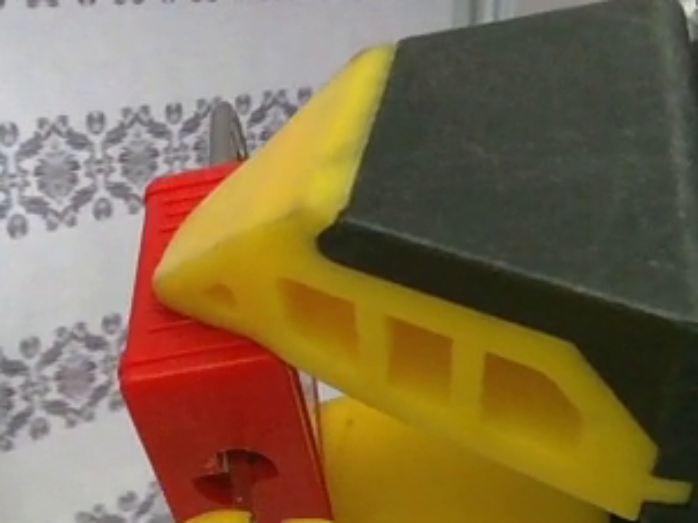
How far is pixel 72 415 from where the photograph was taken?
586 millimetres

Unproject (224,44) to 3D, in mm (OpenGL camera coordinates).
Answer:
(-86, 149, -616)

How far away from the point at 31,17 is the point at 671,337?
1.676ft

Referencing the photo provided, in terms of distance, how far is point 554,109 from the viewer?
93 mm

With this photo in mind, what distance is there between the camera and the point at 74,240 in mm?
562

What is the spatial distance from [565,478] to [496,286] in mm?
21

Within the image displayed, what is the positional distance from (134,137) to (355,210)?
520 mm

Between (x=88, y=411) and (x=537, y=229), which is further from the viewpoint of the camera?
(x=88, y=411)

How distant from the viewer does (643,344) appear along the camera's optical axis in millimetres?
73

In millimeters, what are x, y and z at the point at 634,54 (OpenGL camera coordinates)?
(30, 22, -99)

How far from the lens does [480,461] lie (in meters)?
0.121

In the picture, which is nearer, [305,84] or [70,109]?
[70,109]

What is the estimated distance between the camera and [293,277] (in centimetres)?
9.2

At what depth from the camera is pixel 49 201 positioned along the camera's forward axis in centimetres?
54.4

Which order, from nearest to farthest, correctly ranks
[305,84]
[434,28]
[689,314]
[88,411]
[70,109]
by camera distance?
1. [689,314]
2. [70,109]
3. [88,411]
4. [305,84]
5. [434,28]

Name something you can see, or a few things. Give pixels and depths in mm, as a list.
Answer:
- red padlock [213, 385]: 105 mm

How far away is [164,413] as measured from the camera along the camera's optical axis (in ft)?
0.354
